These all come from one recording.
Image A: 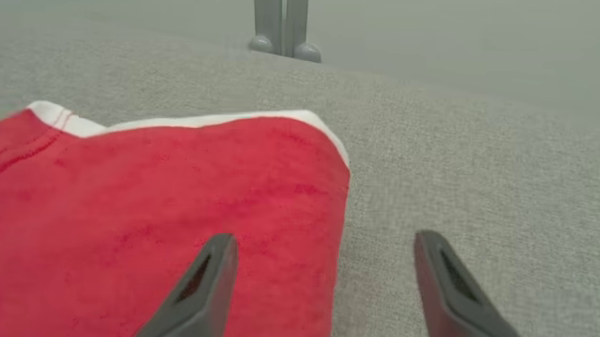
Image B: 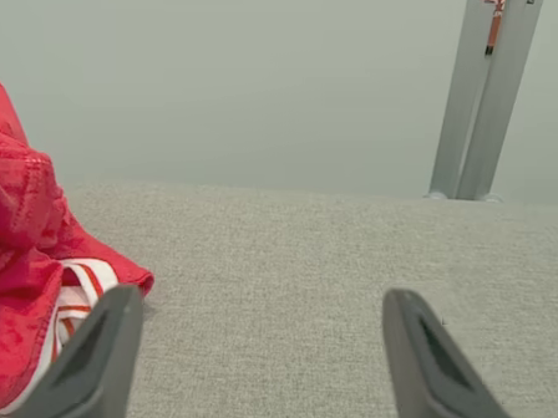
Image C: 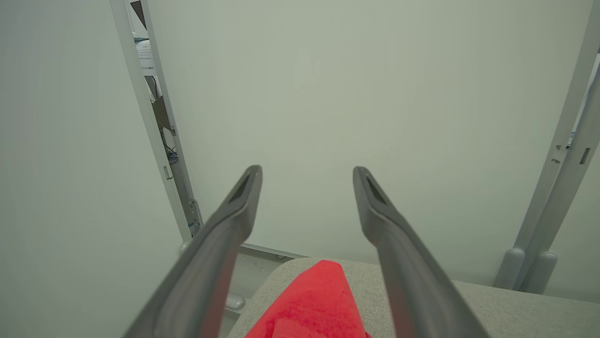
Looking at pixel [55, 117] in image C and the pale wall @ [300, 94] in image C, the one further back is the pale wall @ [300, 94] in image C.
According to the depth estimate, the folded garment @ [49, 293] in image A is 12.4 cm from the camera.
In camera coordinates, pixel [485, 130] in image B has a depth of 74.7 cm.
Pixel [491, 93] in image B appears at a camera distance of 72.9 cm.
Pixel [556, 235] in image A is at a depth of 21.6 cm.
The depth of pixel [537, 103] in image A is 61.3 cm.
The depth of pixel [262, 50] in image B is 70.4 cm.
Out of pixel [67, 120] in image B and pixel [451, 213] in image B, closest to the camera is pixel [451, 213] in image B.
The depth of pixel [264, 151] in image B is 75.4 cm.
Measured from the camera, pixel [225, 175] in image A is 14.8 cm away.
